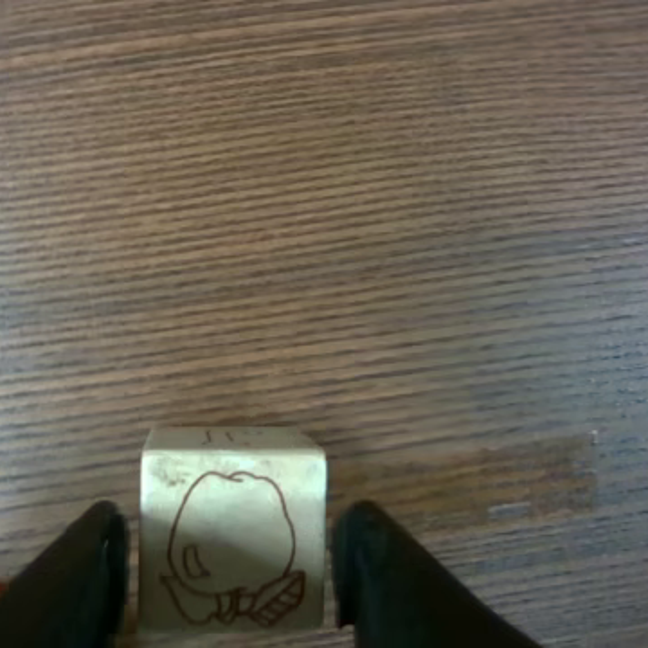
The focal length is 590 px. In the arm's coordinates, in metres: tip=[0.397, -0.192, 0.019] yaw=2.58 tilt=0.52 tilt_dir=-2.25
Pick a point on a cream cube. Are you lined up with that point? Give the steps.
Cream cube: at (233, 488)
Where the gripper would land: (234, 532)
Gap right in the picture ≈ -0.001 m
Gap up in the picture ≈ 0.008 m
Picture right, in the arm's axes = (cos(yaw), sin(yaw)) = (cos(2.58), sin(2.58)) = (-0.846, 0.533)
Picture up, in the arm's axes = (-sin(yaw), cos(yaw)) = (-0.533, -0.846)
Move = gap right × picture right + gap up × picture up = -0.001 × (-0.846, 0.533) + 0.008 × (-0.533, -0.846) = (-0.003, -0.007) m
Goal = tip + move = (0.397, -0.192) + (-0.003, -0.007) = (0.394, -0.199) m
Distance to move = √((-0.003)² + (-0.007)²) = 0.008 m
Lined up (within 0.02 m)? 0.008 < 0.02, so yes
